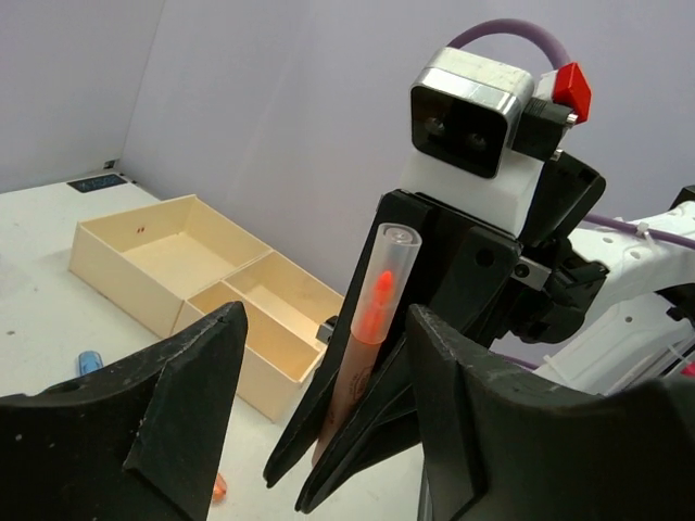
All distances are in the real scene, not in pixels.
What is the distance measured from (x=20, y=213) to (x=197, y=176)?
30.7 cm

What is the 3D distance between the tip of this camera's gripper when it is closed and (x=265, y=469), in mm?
60

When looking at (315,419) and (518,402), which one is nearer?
(518,402)

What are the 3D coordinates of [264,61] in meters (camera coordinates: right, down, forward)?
(-0.127, -0.344, 0.716)

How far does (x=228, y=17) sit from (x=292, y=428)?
2.449 ft

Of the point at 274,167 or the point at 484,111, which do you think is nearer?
the point at 484,111

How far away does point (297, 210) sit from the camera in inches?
31.12

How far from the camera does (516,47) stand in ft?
1.991

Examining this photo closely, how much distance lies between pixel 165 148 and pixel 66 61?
22.1cm

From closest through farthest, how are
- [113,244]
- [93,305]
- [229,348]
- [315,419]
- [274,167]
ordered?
[229,348]
[315,419]
[93,305]
[113,244]
[274,167]

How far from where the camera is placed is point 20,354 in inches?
16.60

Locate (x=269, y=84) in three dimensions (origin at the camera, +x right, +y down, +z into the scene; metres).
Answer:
(-0.119, -0.309, 0.727)

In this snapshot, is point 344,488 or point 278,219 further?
point 278,219

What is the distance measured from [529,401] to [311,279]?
2.049 feet

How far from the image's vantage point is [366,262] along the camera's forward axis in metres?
0.180

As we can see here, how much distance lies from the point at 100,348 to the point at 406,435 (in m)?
0.410

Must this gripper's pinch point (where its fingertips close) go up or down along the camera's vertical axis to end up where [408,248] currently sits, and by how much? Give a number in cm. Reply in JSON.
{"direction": "up", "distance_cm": 2.1}

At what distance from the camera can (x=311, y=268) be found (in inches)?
32.39

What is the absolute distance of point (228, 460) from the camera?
438mm

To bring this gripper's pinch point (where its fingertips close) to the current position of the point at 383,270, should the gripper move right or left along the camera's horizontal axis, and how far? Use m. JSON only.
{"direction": "right", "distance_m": 0.018}

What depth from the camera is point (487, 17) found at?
60.9 centimetres

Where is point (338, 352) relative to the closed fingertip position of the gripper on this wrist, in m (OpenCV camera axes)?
(0.005, 0.017, 0.016)

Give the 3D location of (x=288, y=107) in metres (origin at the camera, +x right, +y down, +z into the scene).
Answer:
(-0.088, -0.270, 0.732)

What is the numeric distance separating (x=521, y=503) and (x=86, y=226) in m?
0.578

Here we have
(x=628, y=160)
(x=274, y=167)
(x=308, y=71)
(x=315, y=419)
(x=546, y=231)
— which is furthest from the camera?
(x=274, y=167)

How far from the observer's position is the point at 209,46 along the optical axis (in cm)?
73.2

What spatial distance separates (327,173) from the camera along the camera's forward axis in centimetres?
75.3
